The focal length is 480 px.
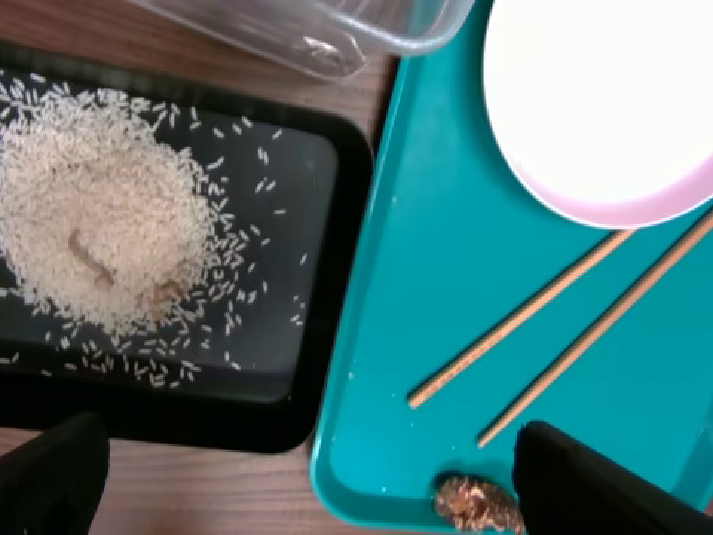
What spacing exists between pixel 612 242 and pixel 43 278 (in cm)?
34.2

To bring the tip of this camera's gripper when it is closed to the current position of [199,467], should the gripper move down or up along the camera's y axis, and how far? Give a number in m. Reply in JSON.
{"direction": "down", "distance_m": 0.096}

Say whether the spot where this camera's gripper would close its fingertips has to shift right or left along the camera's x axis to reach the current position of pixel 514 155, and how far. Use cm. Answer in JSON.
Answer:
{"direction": "right", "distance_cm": 9.8}

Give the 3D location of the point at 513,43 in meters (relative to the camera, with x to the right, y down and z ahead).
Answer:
(0.085, -0.122, 0.271)

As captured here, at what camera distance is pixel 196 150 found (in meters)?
0.254

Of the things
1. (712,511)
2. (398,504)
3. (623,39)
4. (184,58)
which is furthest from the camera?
(712,511)

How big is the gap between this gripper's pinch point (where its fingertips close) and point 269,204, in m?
0.192

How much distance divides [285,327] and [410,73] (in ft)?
0.528

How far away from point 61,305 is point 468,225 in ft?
0.793

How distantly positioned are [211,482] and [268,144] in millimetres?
219

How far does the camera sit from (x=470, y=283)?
12.13 inches

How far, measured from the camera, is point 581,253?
1.047 feet

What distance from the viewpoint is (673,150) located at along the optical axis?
31.1 centimetres

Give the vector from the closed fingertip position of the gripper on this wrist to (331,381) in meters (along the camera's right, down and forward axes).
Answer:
(-0.006, 0.035, 0.200)

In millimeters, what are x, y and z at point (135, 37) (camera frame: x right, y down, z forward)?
(-112, -116, 234)

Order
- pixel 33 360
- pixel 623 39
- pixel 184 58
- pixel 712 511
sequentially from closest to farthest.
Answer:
pixel 184 58 → pixel 33 360 → pixel 623 39 → pixel 712 511

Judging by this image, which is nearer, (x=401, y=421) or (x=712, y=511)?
(x=401, y=421)

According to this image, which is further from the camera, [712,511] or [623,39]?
[712,511]

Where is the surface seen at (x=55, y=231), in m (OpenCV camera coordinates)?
(-0.163, -0.020, 0.247)

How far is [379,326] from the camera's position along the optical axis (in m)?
0.302

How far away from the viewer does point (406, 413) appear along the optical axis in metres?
0.322

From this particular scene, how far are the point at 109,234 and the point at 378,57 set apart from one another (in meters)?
0.175

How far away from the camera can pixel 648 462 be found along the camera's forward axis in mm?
376

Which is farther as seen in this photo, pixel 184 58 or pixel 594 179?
pixel 594 179

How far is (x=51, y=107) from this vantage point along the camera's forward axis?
0.765ft

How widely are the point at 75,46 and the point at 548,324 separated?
0.320 meters

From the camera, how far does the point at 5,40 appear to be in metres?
0.222
